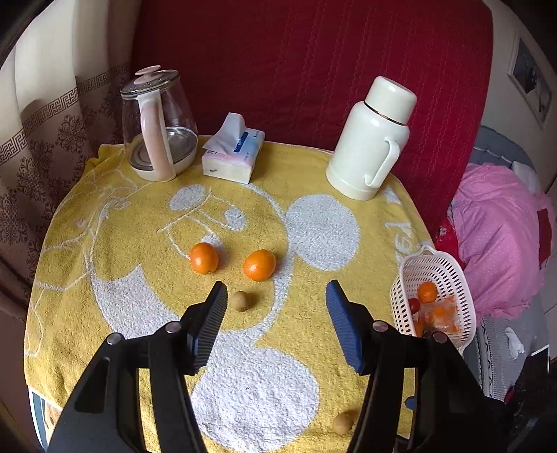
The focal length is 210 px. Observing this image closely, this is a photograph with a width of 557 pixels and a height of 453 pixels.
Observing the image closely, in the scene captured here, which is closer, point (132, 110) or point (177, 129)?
point (132, 110)

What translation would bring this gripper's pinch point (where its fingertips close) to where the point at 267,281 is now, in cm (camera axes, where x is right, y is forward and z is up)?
(-1.1, 15.4, -3.5)

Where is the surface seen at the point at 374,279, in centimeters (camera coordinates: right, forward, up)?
(15.6, 31.1, -8.0)

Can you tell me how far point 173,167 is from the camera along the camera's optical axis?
33.3 cm

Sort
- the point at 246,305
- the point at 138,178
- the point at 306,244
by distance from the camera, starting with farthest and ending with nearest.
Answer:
the point at 138,178 > the point at 306,244 > the point at 246,305

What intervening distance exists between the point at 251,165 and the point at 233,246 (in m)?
0.147

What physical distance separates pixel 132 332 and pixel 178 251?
0.136 m

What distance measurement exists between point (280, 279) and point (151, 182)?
298 millimetres

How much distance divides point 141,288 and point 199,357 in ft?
0.759

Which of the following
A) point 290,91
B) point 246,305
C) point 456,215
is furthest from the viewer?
point 456,215

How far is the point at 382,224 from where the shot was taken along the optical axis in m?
0.385

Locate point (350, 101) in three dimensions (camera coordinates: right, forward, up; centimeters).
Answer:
(29.5, 71.0, 51.3)

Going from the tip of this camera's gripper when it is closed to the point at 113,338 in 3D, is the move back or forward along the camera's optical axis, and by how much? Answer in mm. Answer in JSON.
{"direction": "back", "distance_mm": 70}

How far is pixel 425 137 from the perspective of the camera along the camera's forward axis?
0.751m

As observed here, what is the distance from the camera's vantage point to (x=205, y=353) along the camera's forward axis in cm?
7.6

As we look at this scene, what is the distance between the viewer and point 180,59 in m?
0.595

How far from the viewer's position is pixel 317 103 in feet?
2.380

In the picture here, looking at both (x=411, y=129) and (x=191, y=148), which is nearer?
(x=191, y=148)

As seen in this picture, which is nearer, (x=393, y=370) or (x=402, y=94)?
(x=393, y=370)

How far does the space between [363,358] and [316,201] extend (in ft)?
1.115

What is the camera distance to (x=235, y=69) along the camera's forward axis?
645 millimetres

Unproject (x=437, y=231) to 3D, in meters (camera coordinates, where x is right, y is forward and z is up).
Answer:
(1.020, 1.072, -0.013)

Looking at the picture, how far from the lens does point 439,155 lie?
788 mm

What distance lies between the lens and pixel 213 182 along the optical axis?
14.76 inches

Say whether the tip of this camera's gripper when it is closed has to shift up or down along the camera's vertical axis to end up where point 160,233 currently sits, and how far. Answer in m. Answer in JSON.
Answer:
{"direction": "up", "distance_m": 0.029}

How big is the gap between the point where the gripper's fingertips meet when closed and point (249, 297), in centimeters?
15.0

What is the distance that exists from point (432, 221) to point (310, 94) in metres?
0.976
